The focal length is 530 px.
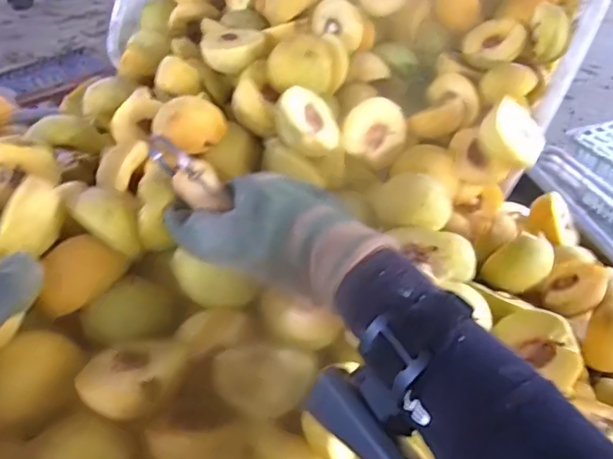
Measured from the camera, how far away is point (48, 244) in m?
0.36

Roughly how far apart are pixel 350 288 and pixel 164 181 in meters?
0.15

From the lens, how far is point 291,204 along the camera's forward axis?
0.32 metres

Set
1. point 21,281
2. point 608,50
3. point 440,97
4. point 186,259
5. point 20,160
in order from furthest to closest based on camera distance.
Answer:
point 608,50 > point 440,97 > point 20,160 > point 186,259 > point 21,281

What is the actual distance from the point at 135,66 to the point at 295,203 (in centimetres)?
34.3

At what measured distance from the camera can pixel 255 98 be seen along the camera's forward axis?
1.567 ft

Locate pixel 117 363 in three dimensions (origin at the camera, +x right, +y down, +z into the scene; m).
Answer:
(-0.107, 0.076, 0.315)

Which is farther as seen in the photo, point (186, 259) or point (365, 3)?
point (365, 3)

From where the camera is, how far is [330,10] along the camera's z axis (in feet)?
1.77

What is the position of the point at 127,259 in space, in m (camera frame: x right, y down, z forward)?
(-0.118, 0.019, 0.363)

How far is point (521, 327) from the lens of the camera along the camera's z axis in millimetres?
388

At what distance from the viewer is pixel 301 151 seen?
1.466ft

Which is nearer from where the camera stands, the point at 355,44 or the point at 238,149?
the point at 238,149

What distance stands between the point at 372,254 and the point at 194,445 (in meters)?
0.15

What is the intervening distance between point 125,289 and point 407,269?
0.631 ft

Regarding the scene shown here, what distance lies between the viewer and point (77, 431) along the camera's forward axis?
0.949ft

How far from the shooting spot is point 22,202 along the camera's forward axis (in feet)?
1.11

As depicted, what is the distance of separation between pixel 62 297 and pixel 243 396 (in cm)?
13.2

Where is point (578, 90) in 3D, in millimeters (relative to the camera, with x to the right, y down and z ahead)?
(1030, -528, 1942)

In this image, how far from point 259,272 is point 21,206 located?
15.4 cm

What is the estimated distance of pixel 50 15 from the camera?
2.50 meters

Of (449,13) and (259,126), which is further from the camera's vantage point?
(449,13)

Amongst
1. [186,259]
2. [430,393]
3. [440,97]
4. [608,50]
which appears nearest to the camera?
[430,393]
